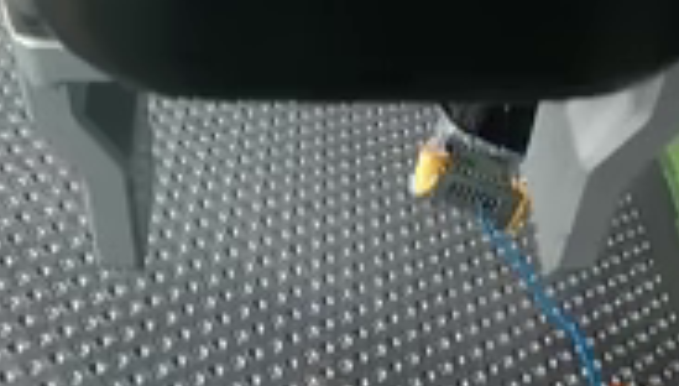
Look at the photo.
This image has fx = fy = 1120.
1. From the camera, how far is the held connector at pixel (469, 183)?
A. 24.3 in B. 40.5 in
A
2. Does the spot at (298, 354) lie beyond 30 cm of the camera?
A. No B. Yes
B
